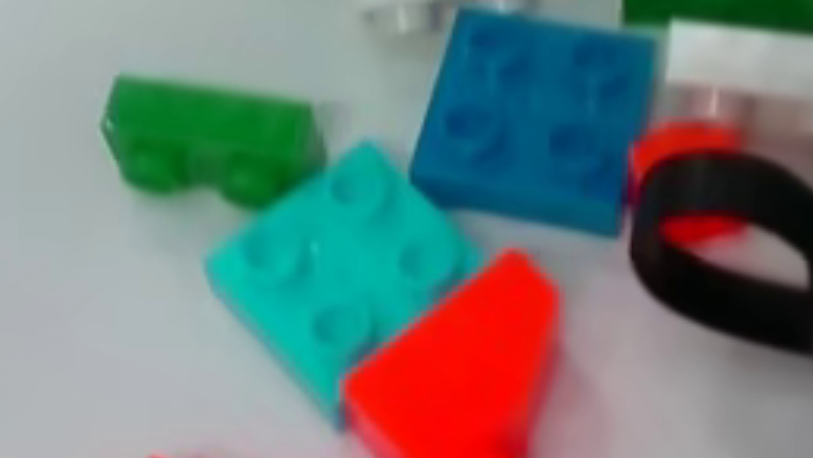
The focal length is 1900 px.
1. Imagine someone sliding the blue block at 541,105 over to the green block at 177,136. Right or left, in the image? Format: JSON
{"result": "left"}
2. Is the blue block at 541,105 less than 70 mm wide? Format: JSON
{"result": true}
